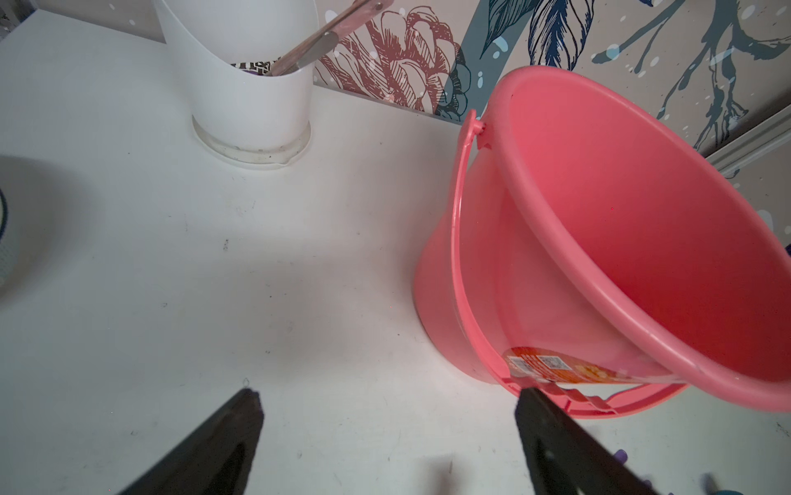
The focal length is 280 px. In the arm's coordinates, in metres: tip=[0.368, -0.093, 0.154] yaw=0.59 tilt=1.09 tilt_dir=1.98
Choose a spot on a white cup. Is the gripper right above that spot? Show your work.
White cup: at (251, 110)
Spot straight below the gripper: (330, 421)
Offset right in the image ~ -0.101 m
Offset up in the image ~ 0.205 m
Image right, in the arm's axes = (cos(yaw), sin(yaw)) = (cos(0.59), sin(0.59)) = (0.831, 0.556)
Image up, in the arm's axes = (-sin(yaw), cos(yaw)) = (-0.556, 0.831)
Move = offset right * image right + offset up * image up = -0.101 * (0.831, 0.556) + 0.205 * (-0.556, 0.831) = (-0.198, 0.114) m
Goal = tip + move = (0.368, -0.093) + (-0.198, 0.114) = (0.170, 0.021) m
Length of the move = sqrt((-0.198)**2 + 0.114**2) = 0.228 m
Lined up (within 0.02 m)? 0.228 >= 0.02, so no
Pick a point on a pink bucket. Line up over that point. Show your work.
Pink bucket: at (545, 305)
Spot straight below the gripper: (330, 421)
Offset right in the image ~ 0.080 m
Offset up in the image ~ 0.040 m
Image right, in the arm's axes = (cos(yaw), sin(yaw)) = (cos(0.59), sin(0.59)) = (0.831, 0.556)
Image up, in the arm's axes = (-sin(yaw), cos(yaw)) = (-0.556, 0.831)
Move = offset right * image right + offset up * image up = 0.080 * (0.831, 0.556) + 0.040 * (-0.556, 0.831) = (0.044, 0.078) m
Goal = tip + move = (0.368, -0.093) + (0.044, 0.078) = (0.412, -0.015) m
Length of the move = sqrt(0.044**2 + 0.078**2) = 0.090 m
Lined up before the move (within 0.02 m)? 0.090 >= 0.02, so no
